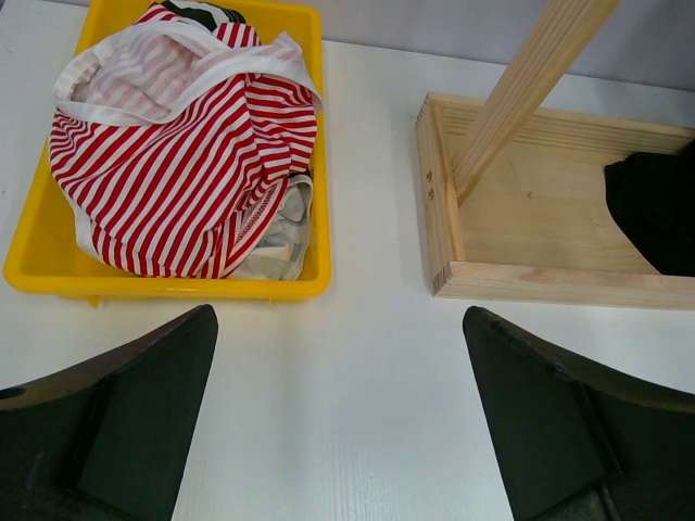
The gap between the jaw tips and the yellow bin near (47,263) is about 315 millimetres.
